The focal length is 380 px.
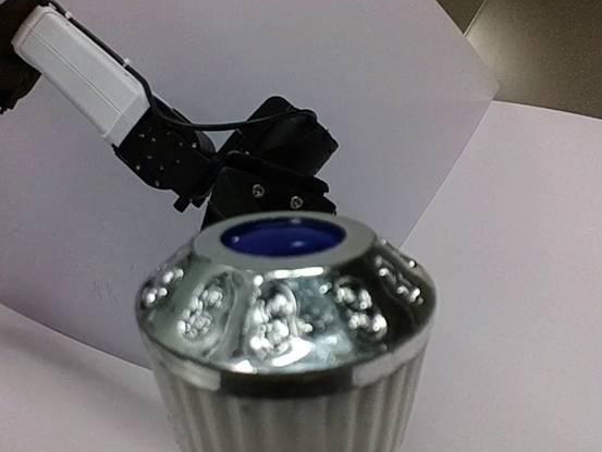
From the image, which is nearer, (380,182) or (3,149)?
(3,149)

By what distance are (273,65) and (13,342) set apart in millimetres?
640

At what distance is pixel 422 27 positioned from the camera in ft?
2.24

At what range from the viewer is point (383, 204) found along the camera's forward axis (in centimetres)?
78.3

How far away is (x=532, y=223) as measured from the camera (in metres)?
0.61

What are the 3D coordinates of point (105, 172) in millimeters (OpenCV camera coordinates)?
(-320, -88, 553)

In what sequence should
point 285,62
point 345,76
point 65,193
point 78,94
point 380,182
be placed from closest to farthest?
point 78,94 → point 65,193 → point 285,62 → point 345,76 → point 380,182

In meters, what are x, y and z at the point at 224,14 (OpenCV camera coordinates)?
(-0.123, -0.347, 0.542)

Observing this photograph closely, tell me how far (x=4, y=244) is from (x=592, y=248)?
99.9 cm

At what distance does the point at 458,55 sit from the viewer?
735 mm

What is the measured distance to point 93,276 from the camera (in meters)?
0.60

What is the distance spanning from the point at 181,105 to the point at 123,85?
318mm

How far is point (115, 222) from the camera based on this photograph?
1.922 feet

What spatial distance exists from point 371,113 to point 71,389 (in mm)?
726

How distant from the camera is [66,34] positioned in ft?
0.84

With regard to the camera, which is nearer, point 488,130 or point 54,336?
point 54,336

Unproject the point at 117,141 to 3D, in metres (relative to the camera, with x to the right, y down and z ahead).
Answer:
(-0.145, -0.068, 0.267)

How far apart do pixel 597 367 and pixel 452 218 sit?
44.3cm

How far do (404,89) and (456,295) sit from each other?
0.42m

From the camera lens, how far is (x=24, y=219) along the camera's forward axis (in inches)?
20.40

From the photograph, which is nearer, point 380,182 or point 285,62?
point 285,62

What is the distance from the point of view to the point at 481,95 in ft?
2.61

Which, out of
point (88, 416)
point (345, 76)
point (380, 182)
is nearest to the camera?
point (88, 416)
